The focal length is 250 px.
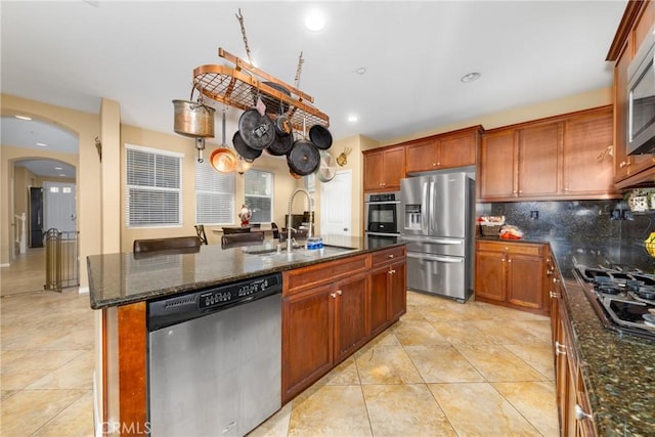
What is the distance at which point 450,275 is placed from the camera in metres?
3.41

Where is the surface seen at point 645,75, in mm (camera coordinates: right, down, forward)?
(1353, -610, 1076)

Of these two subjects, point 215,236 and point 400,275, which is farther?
point 215,236

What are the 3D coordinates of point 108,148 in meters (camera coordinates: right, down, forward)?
(-2.87, -0.92, 3.32)

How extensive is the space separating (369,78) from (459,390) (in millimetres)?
2935

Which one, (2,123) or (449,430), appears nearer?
(449,430)

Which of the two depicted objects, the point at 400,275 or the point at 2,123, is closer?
the point at 400,275

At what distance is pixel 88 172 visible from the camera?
3.77m

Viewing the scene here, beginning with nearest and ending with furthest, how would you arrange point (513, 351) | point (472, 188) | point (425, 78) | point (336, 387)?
point (336, 387), point (513, 351), point (425, 78), point (472, 188)

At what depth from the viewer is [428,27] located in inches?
79.0

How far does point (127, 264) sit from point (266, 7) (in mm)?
1963

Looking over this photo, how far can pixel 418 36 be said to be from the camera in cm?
211

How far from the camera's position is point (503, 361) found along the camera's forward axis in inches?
81.2

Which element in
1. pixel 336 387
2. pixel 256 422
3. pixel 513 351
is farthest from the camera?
pixel 513 351

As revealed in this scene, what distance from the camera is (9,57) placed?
2438 millimetres

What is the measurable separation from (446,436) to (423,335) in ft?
3.79

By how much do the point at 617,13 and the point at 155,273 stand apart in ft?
11.5

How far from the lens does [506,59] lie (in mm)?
2416

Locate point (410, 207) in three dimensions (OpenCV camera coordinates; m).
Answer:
(1.27, -0.17, 3.85)

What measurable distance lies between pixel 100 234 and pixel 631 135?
548cm

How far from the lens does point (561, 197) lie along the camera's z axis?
2996 mm

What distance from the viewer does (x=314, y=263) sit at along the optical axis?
1.63m

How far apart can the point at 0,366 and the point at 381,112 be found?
15.1 ft
